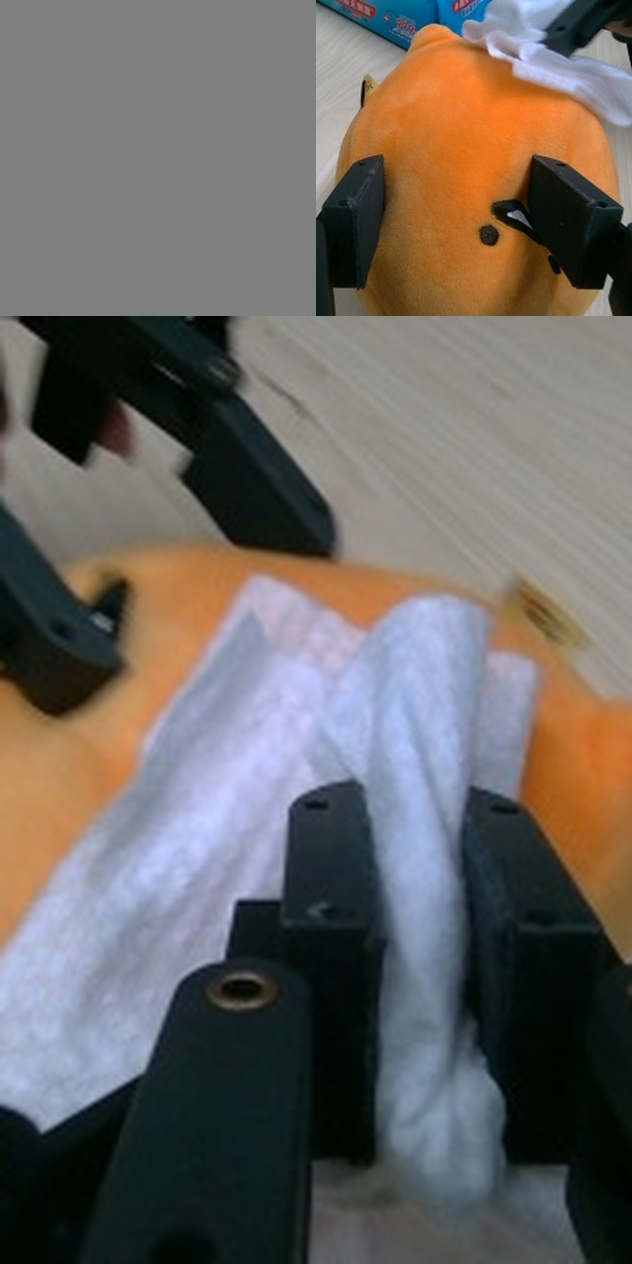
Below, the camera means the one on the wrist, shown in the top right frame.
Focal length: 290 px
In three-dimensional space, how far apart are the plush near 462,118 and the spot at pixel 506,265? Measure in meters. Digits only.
0.048
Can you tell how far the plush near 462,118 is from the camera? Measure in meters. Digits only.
0.096
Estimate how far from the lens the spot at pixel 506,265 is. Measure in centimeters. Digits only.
8.8
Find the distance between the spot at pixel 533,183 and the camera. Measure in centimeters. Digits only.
9.5
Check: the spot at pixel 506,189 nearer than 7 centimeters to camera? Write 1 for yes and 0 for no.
0
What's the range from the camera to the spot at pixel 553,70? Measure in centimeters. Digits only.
12.0
